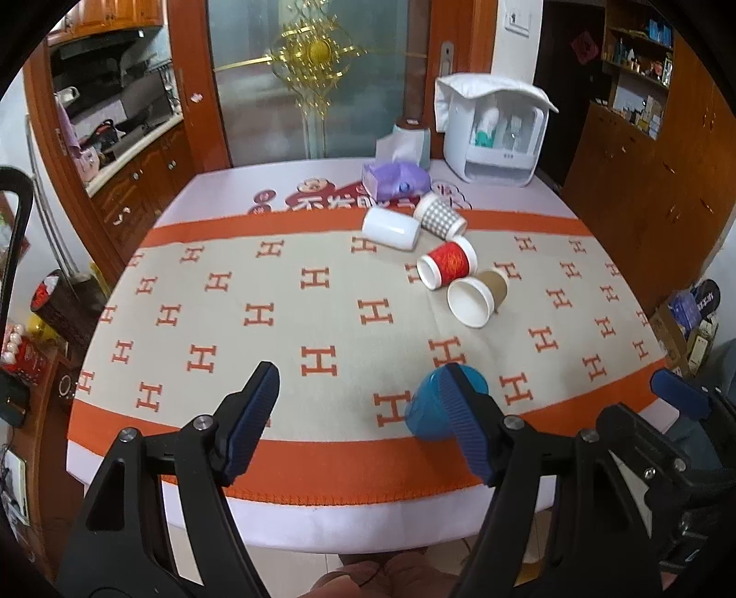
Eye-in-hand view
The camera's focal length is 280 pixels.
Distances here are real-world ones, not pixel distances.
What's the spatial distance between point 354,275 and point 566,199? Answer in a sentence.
The actual distance between point 354,275 and point 566,199 is close to 257.5 cm.
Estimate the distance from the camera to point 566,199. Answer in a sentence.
Measured from the camera, point 566,199 is 201.7 cm away.
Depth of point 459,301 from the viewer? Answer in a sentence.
The camera is separated from point 459,301 by 43.4 cm.
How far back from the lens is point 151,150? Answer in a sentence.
From the look of it, point 151,150 is 136.7 cm from the camera.
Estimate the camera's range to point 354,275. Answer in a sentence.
The estimated depth of point 354,275 from the camera is 49.8 cm.
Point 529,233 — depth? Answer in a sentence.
The distance between the lens and point 529,233 is 59.8 cm.
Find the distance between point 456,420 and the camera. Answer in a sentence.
Point 456,420 sits 10.3 cm from the camera.
